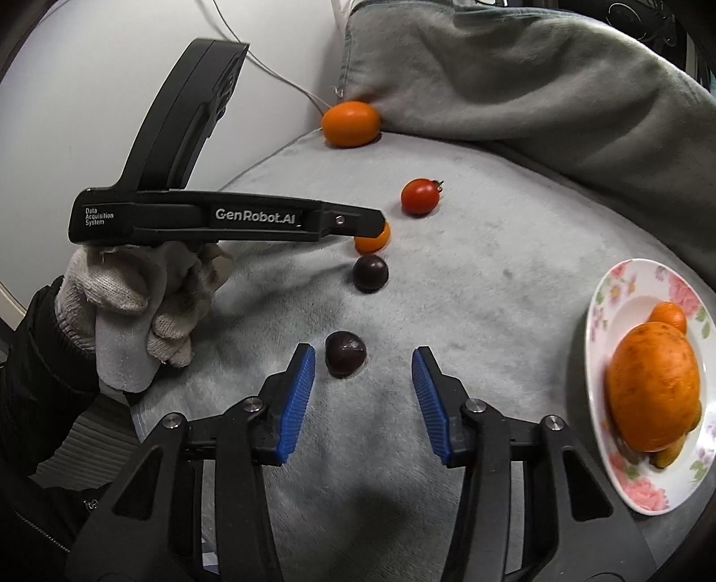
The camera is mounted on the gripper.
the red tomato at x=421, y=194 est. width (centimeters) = 3
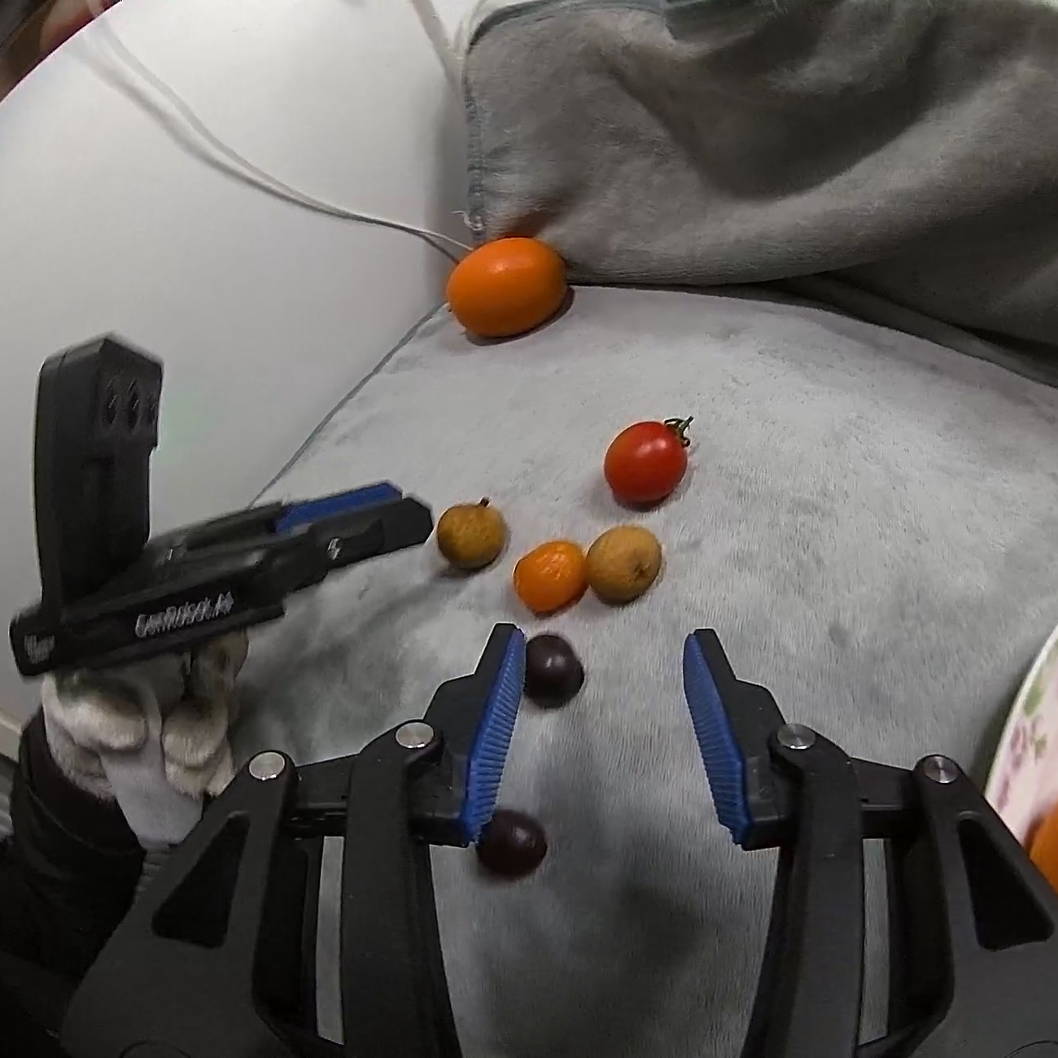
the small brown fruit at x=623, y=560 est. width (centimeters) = 3
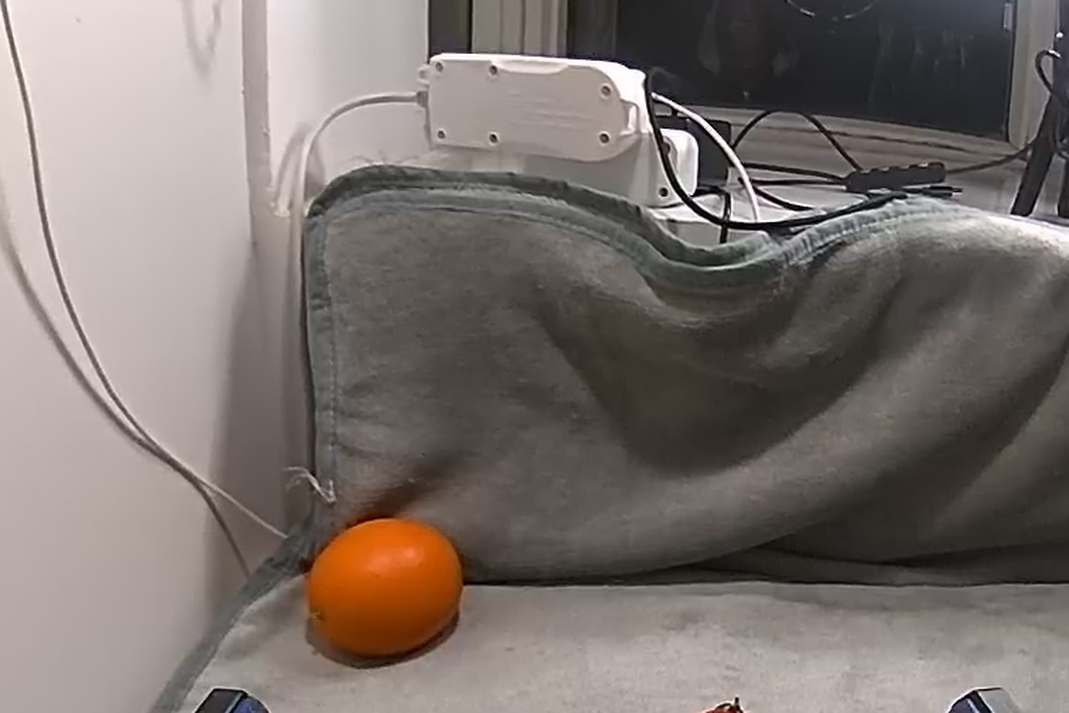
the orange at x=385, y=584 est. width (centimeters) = 7
